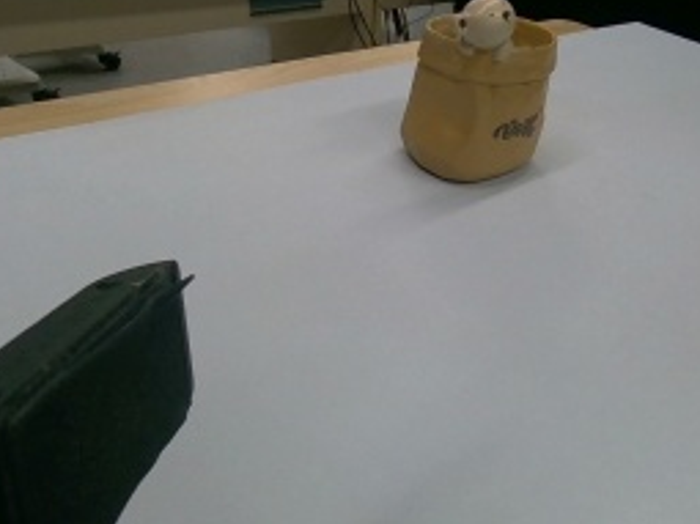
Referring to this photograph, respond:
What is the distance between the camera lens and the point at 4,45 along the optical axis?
1271 mm

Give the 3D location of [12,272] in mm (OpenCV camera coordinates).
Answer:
(-139, 4, 262)

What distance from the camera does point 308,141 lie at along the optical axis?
0.37m

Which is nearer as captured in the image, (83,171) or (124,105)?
(83,171)

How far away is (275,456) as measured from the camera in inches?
7.59

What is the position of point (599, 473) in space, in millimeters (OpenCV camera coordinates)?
(82, 69, 188)

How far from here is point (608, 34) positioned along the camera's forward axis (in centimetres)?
62.3

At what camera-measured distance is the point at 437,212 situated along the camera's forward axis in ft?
1.02

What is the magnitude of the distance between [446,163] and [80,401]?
28.3cm

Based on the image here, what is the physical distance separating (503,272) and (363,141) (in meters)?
0.15

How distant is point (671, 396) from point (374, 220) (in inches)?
6.21

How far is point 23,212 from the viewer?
298 millimetres

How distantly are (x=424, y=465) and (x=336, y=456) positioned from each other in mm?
28

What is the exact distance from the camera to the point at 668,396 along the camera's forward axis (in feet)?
0.70

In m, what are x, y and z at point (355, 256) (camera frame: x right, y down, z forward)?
(0.003, -0.003, 0.279)

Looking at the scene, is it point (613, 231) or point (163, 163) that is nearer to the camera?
point (613, 231)

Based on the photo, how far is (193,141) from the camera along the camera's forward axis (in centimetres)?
36.7

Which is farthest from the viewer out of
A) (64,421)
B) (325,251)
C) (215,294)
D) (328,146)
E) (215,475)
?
(328,146)

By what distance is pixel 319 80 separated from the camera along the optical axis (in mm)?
457

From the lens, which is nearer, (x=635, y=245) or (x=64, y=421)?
(x=64, y=421)

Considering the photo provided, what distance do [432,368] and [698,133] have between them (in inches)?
12.87

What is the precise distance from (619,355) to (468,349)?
0.204ft

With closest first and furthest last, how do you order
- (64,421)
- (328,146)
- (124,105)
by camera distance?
1. (64,421)
2. (328,146)
3. (124,105)
